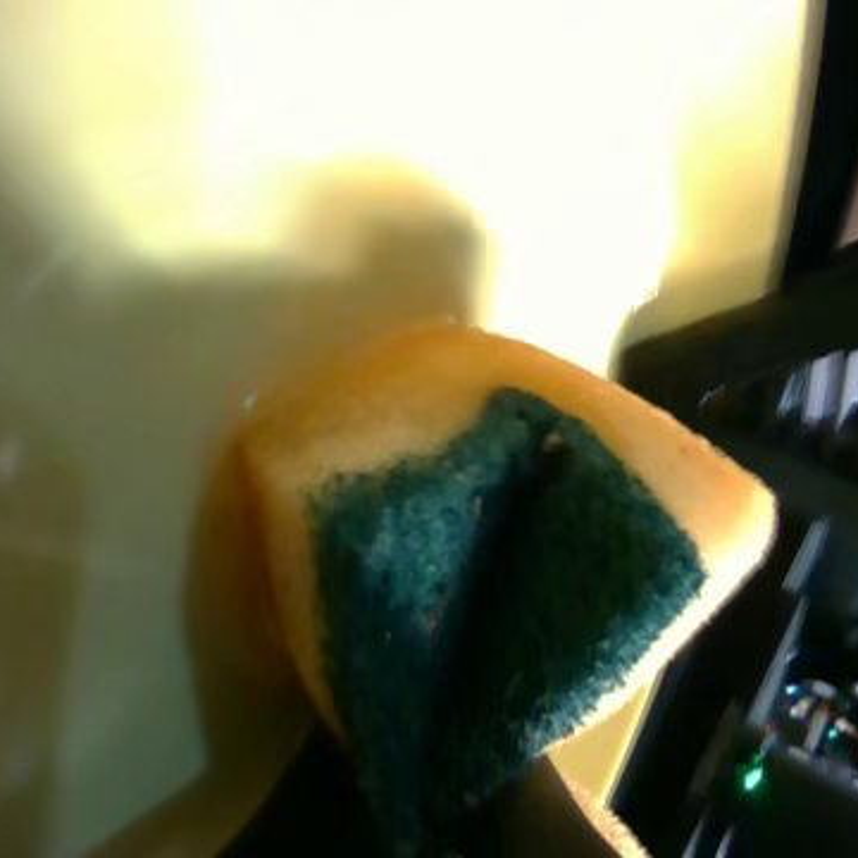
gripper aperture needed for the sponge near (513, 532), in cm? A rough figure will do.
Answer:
About 4 cm.
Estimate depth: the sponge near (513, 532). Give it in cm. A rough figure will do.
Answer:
I'd estimate 7 cm.
